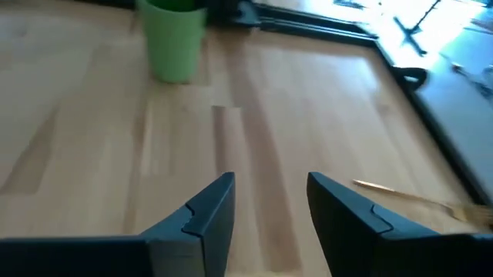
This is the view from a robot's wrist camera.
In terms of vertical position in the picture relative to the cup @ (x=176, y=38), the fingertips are further down.
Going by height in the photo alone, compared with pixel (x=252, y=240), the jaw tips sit higher.
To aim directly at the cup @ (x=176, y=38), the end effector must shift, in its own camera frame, up.
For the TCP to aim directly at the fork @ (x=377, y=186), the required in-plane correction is 173 millimeters to the right and 137 millimeters down.
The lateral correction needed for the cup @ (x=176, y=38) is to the left.
